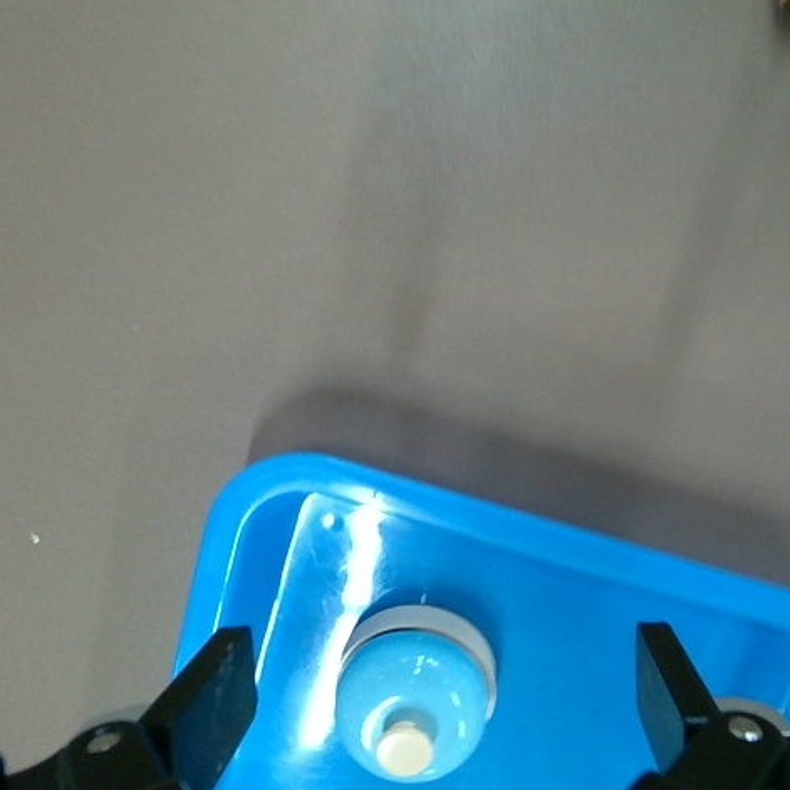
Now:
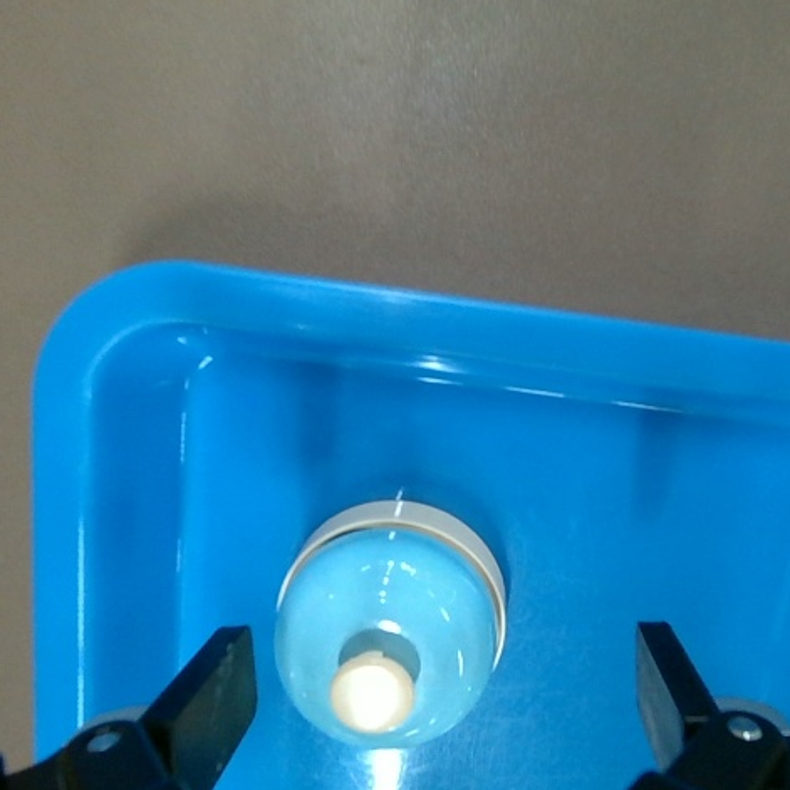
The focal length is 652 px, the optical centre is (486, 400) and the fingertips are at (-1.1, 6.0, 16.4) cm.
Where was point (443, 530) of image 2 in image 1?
[457, 633]
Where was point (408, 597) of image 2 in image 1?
[431, 683]
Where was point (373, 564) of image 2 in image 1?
[409, 657]
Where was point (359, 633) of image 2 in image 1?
[398, 708]
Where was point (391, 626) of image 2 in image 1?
[419, 704]
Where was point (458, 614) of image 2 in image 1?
[464, 695]
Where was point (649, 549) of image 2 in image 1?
[599, 657]
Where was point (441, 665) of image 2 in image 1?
[450, 731]
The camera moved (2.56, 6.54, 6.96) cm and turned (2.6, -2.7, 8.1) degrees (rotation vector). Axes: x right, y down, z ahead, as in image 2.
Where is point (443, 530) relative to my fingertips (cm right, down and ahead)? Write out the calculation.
In image 1: (457, 633)
Lens distortion: small
Corrected for the turn = (457, 633) rotated by (-2.6, 2.7, -8.1) degrees = (523, 667)
Disparity in y = 667 - 530 = 137 px
Pixels from centre = 667 - 400 = 267 px
Depth = (focal length × move down - pixels from centre × move ahead) / disparity = (652 × 6.54 - 267 × 6.96) / 137 = (4264.08 - 1858.32) / 137 = 2405.76 / 137 = 17.6 cm
Right of the camera = (x - centre x) × depth / focal length = (443 - 486) × 17.6 / 652 = -1.2 cm
Down from the camera = (y - centre y) × depth / focal length = (530 - 400) × 17.6 / 652 = 3.5 cm
Offset = (right, down, depth) - fingertips = (-1.2, 3.5, 17.6) - (-1.1, 6.0, 16.4) = (-0.1, -2.5, 1.2) cm
Is that point where the fingertips would close? no
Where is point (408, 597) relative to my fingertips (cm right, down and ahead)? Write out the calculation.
In image 1: (431, 683)
Lens distortion: small
Corrected for the turn = (431, 683) rotated by (-2.6, 2.7, -8.1) degrees = (504, 721)
Disparity in y = 721 - 597 = 124 px
Pixels from centre = 721 - 400 = 321 px
Depth = (focal length × move down - pixels from centre × move ahead) / disparity = (652 × 6.54 - 321 × 6.96) / 124 = (4264.08 - 2234.16) / 124 = 2029.92 / 124 = 16.4 cm
Right of the camera = (x - centre x) × depth / focal length = (408 - 486) × 16.4 / 652 = -2.0 cm
Down from the camera = (y - centre y) × depth / focal length = (597 - 400) × 16.4 / 652 = 5.0 cm
Offset = (right, down, depth) - fingertips = (-2.0, 5.0, 16.4) - (-1.1, 6.0, 16.4) = (-0.9, -1.0, 0.0) cm
Is that point where the fingertips would close? yes
